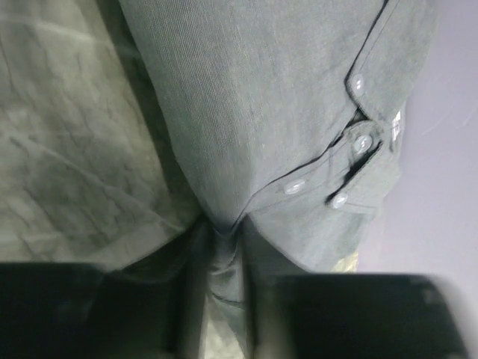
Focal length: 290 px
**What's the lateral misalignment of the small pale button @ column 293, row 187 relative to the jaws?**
right by 3.5 cm

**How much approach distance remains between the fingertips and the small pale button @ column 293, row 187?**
approximately 1.5 cm

